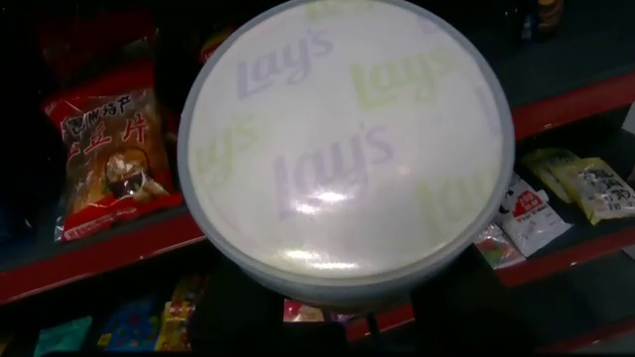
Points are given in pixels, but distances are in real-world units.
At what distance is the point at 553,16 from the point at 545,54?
0.074 metres

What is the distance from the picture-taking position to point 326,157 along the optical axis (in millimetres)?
64

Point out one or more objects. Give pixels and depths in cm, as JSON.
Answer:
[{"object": "pale printed lid", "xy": [342, 149], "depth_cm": 6.5}]

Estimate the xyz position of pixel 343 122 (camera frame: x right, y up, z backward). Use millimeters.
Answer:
(5, 13, -67)

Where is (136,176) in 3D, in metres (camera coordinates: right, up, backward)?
(-0.251, 0.014, -0.443)

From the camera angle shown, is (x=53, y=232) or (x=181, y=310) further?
(x=181, y=310)

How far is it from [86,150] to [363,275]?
0.548m

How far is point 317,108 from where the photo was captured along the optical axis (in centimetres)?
6.8

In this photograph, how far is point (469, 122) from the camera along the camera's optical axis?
2.57 inches

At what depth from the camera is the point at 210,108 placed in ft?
0.240

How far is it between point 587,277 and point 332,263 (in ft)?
4.381

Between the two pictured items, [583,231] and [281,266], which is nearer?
[281,266]

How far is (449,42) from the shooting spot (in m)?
0.072

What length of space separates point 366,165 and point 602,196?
0.955m

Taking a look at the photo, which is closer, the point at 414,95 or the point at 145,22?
the point at 414,95

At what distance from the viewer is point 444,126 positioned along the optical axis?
0.213 feet

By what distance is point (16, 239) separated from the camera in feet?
1.616

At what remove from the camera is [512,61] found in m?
0.525
